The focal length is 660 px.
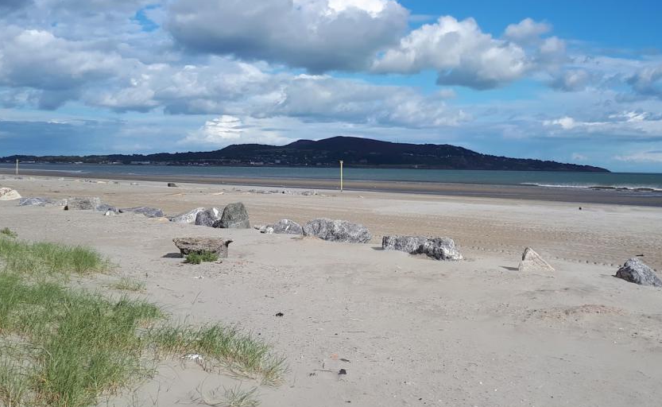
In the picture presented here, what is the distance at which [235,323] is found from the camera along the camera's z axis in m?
6.78

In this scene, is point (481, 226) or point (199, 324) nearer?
point (199, 324)

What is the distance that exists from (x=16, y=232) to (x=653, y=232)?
1707 centimetres

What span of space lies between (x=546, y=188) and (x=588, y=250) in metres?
40.7

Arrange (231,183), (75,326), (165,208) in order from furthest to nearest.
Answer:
(231,183) > (165,208) > (75,326)

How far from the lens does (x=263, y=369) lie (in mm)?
5275

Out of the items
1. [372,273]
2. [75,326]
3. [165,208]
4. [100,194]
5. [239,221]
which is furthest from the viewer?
[100,194]

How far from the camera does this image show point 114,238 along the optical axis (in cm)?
1357

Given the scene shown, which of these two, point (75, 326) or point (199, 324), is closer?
point (75, 326)

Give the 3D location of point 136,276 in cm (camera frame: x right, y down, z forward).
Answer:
(-260, 99, 911)

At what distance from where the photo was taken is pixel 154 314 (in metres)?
6.30

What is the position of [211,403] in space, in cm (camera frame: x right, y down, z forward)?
(-80, 136, 452)

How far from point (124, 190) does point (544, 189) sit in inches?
1270

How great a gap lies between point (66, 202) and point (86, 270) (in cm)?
1404

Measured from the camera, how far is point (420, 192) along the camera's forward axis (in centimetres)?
4445

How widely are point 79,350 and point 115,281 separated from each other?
3.75 m

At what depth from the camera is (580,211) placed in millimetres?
27071

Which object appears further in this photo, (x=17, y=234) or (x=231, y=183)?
(x=231, y=183)

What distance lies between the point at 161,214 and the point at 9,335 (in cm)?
1556

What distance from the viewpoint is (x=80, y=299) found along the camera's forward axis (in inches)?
247

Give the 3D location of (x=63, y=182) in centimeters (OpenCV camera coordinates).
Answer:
(-1869, -143, 4852)

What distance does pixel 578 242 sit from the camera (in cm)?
1695

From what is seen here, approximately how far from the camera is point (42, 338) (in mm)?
5005
